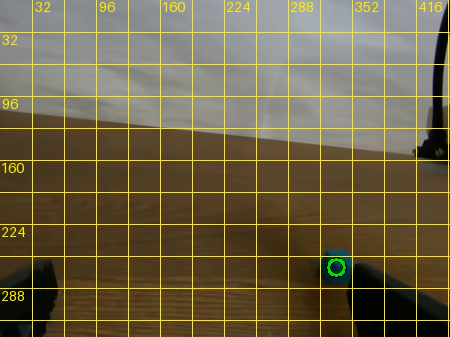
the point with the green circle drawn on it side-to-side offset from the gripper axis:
13.9 cm to the right.
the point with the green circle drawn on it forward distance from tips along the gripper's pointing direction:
18.6 cm.
